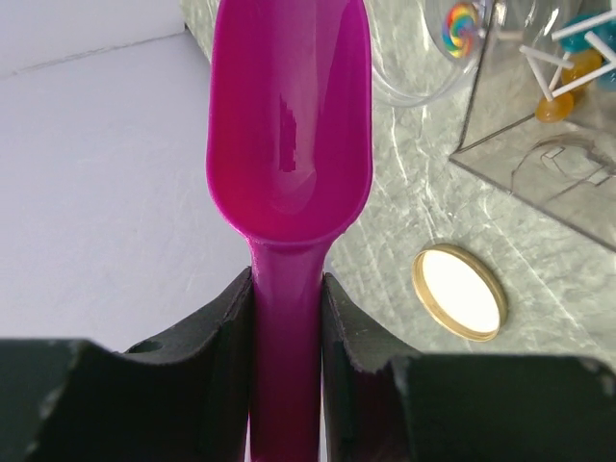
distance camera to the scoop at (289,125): 4.7 in.
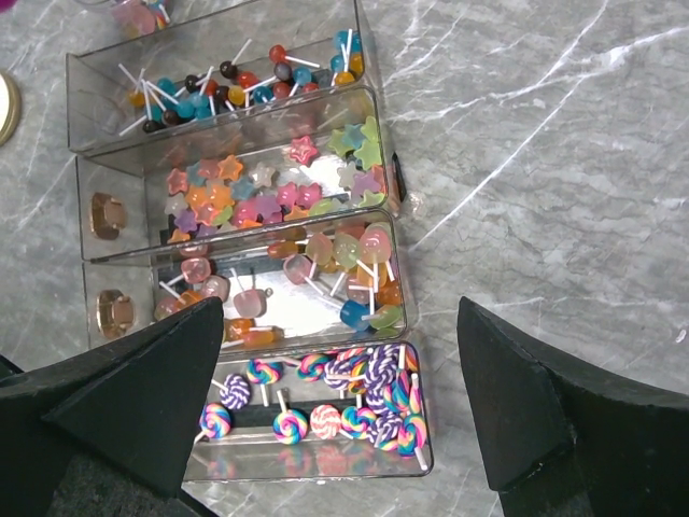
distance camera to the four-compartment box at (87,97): 13.0 in.
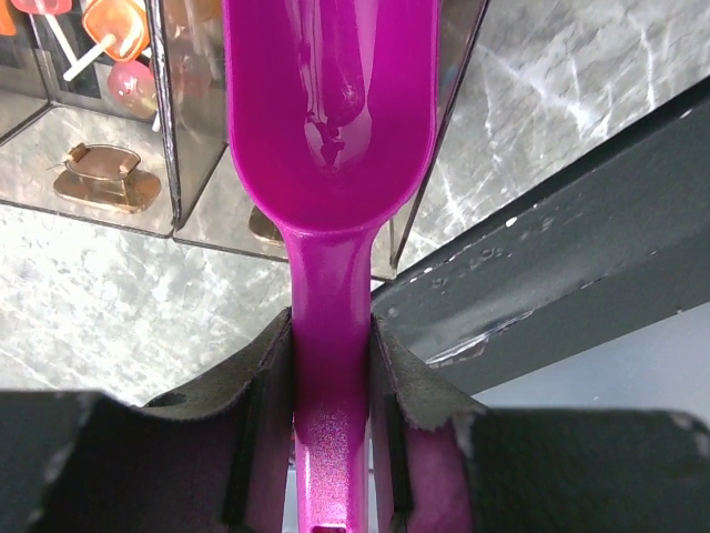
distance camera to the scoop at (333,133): 4.5 in.
